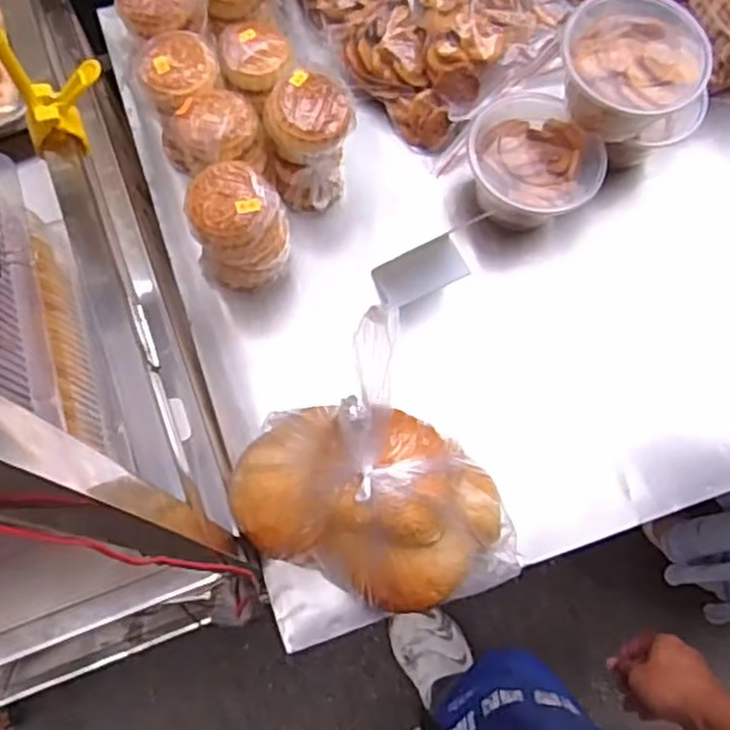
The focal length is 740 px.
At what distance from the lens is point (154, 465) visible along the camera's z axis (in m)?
0.48

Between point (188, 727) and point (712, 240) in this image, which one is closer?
point (712, 240)

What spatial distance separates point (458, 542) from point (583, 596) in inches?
34.74

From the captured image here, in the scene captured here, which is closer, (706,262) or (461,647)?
(706,262)

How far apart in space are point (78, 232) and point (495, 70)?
504 millimetres

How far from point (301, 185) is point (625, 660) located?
587mm

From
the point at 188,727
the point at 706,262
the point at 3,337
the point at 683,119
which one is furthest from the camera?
the point at 188,727

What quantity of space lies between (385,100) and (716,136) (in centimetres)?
45.3

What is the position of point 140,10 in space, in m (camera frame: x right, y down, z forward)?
(-0.225, -0.354, 0.742)

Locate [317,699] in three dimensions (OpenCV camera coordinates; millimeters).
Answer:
(-85, 605, 1344)

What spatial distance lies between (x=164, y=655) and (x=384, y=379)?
40.70 inches

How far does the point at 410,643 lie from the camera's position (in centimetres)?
133.0

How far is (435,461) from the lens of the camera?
0.58 m

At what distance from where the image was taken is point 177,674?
4.426ft

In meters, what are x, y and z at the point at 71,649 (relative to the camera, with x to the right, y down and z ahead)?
(-0.494, 0.480, 1.249)

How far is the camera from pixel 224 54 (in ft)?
2.50

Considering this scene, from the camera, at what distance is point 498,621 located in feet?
4.53

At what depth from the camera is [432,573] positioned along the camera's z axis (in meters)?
0.61

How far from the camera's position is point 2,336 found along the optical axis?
0.53 m

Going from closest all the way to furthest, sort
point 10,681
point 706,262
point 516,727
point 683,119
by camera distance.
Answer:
point 516,727
point 683,119
point 706,262
point 10,681

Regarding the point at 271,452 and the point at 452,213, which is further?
the point at 452,213

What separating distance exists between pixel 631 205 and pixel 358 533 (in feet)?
2.10

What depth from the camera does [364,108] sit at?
2.853ft
